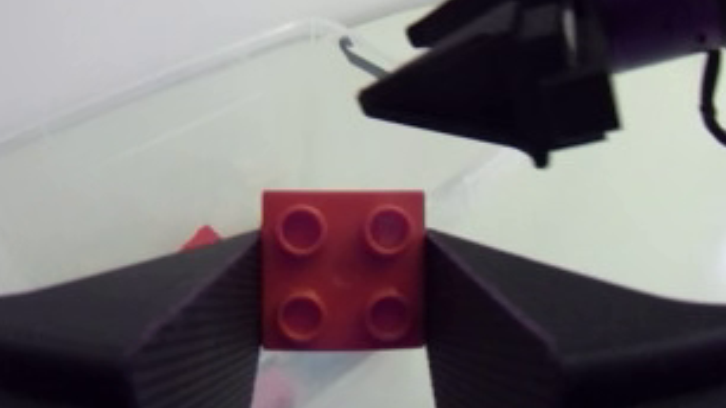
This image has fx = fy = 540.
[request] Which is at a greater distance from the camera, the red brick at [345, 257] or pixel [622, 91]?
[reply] Pixel [622, 91]
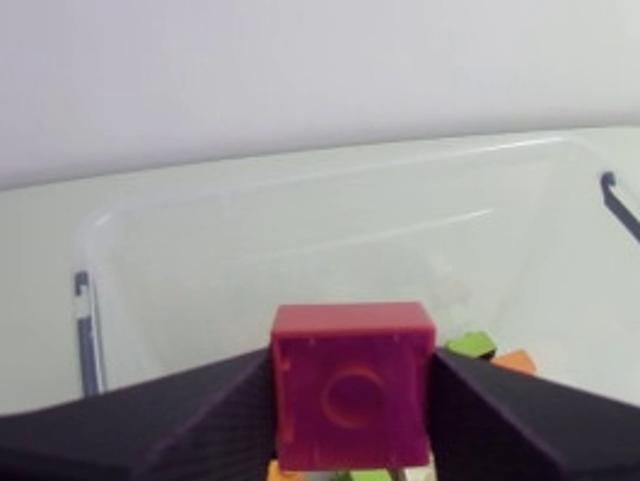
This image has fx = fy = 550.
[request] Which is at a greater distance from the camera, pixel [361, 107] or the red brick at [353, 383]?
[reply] Pixel [361, 107]
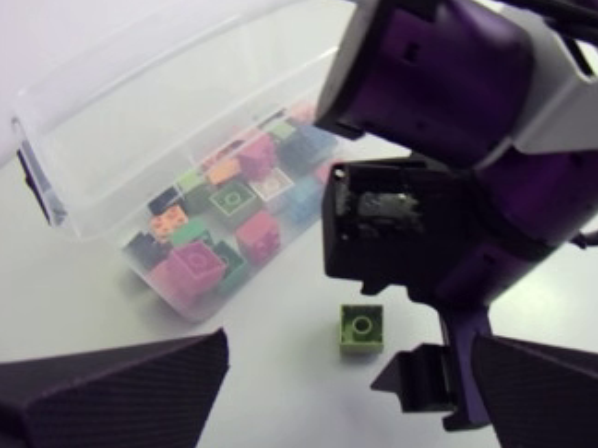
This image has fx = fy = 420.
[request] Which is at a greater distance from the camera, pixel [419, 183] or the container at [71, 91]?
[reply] The container at [71, 91]
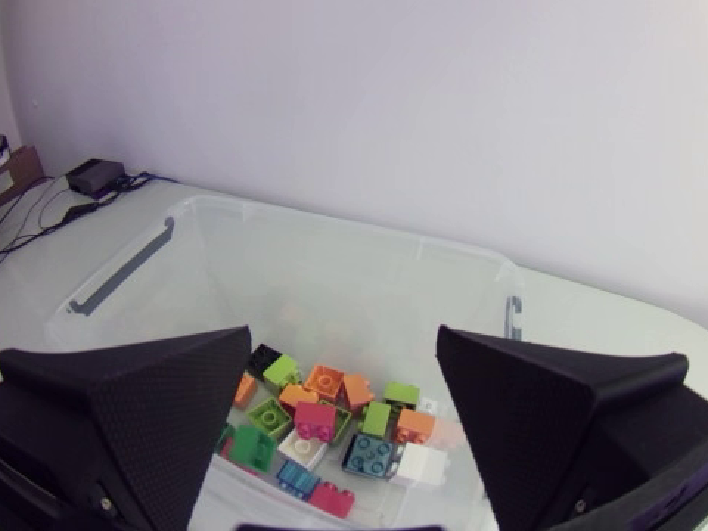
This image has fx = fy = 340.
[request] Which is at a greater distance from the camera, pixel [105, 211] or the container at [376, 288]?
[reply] Pixel [105, 211]
